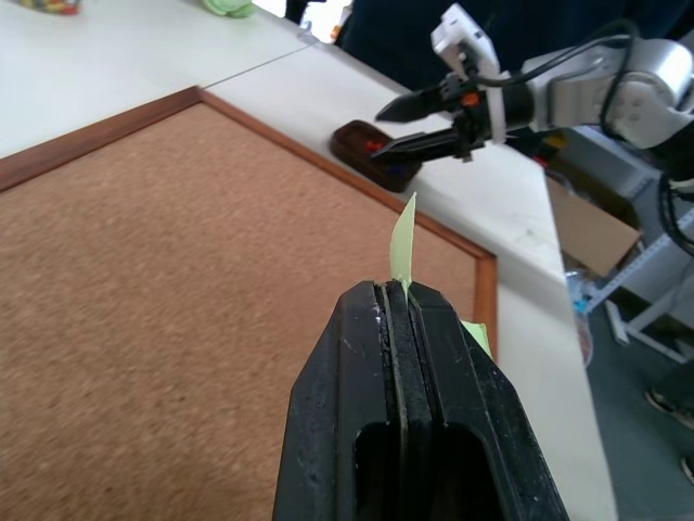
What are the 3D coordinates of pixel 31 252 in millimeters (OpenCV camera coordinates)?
(-143, -5, 191)

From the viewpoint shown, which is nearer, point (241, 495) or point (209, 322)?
point (241, 495)

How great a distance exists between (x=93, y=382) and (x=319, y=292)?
0.401ft

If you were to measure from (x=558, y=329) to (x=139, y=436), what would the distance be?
12.74 inches

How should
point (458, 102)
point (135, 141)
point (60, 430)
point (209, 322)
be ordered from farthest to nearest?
1. point (458, 102)
2. point (135, 141)
3. point (209, 322)
4. point (60, 430)

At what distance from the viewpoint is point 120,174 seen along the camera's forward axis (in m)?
0.251

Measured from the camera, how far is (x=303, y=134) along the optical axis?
407 mm

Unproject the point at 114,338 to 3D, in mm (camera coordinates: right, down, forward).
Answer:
(-98, 31, 178)

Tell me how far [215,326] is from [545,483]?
0.569 feet

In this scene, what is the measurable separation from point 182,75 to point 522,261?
0.369 meters

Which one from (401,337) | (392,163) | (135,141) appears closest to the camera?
(401,337)

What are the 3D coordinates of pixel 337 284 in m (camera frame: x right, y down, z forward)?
(-0.005, 0.013, 0.261)

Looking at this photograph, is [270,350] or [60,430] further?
[270,350]

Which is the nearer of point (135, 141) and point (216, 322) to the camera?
point (216, 322)

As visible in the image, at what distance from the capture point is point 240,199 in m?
0.281

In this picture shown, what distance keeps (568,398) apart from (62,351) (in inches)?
11.97

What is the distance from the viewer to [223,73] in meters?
0.433

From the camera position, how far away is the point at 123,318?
7.34 inches

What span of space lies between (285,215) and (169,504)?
186mm

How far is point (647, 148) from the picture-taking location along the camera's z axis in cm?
33.8

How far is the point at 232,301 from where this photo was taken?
0.218m

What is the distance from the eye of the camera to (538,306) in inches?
14.45

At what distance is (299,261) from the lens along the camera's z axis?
261mm
